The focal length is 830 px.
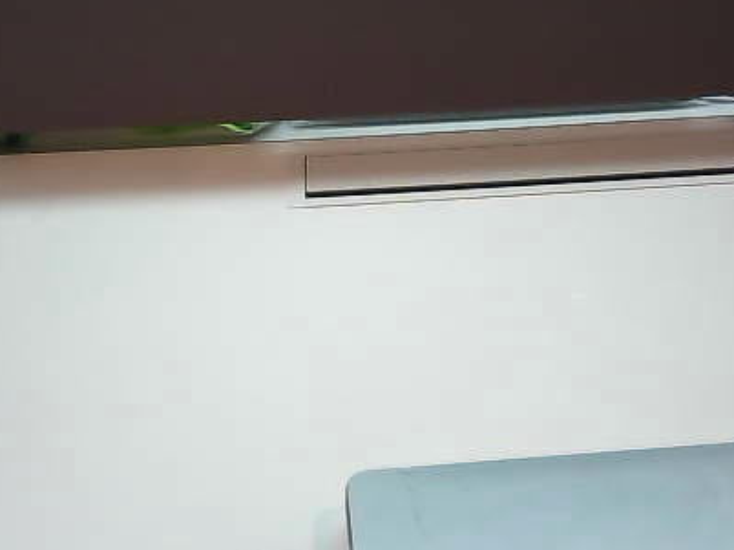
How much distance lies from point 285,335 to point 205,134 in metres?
0.347

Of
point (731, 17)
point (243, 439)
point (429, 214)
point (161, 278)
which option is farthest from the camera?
point (731, 17)

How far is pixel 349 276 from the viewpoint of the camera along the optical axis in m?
0.503

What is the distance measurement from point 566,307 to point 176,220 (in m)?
0.280

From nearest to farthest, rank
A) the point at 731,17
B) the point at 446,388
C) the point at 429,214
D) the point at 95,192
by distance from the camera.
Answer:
the point at 446,388 → the point at 429,214 → the point at 95,192 → the point at 731,17

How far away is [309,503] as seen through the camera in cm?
33.5

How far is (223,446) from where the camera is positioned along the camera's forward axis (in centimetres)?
36.7

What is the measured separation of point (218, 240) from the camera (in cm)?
55.5

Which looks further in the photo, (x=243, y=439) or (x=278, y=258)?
(x=278, y=258)

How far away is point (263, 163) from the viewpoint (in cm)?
68.2

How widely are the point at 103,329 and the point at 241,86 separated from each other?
1.024 feet

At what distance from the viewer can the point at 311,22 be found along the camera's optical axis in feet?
2.223

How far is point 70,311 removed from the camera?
1.556 feet

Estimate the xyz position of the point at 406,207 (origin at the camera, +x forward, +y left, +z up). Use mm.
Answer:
(594, -28, 49)

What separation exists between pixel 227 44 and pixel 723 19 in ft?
1.365

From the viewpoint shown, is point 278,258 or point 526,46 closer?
point 278,258

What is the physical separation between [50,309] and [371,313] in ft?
0.610

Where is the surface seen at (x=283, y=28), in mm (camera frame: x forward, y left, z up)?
(679, 68, 203)

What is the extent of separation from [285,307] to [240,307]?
2.6 centimetres

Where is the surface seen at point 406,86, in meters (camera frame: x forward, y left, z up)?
(0.712, -0.034, 0.162)

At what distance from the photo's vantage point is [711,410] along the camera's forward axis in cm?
38.2

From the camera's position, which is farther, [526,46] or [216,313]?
[526,46]

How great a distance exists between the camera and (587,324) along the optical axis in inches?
17.71
